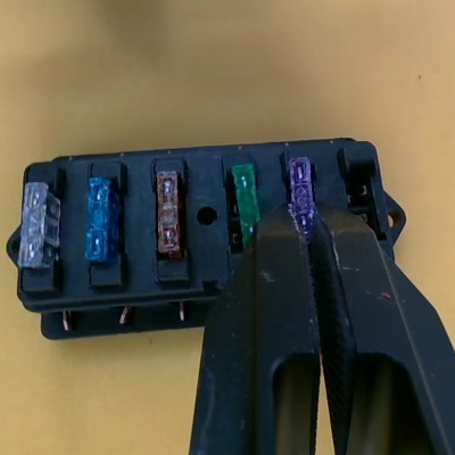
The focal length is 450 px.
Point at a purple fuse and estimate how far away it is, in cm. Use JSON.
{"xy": [302, 184], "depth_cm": 10.8}
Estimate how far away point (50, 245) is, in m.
0.109
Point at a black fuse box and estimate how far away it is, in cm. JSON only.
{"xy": [145, 290], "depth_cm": 11.1}
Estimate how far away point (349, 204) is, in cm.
12.0
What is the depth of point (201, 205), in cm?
11.9
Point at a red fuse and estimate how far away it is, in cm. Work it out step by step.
Location: (167, 179)
Endpoints: (166, 171), (170, 256)
Apparent span = sqrt((170 - 166)^2 + (256 - 171)^2) = 85 px
Real span: about 2.2 cm
Distance = focal length * real span / apparent span = 450 * 2.2 / 85 = 11.6 cm
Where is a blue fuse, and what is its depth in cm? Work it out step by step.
Location: (101, 232)
Endpoints: (101, 262), (106, 179)
Apparent span = sqrt((106 - 101)^2 + (262 - 179)^2) = 83 px
Real span: about 2.1 cm
Distance = focal length * real span / apparent span = 450 * 2.1 / 83 = 11.4 cm
